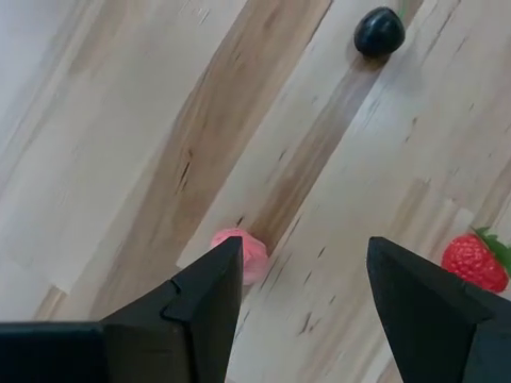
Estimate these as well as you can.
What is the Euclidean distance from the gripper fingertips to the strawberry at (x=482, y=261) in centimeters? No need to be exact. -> 11
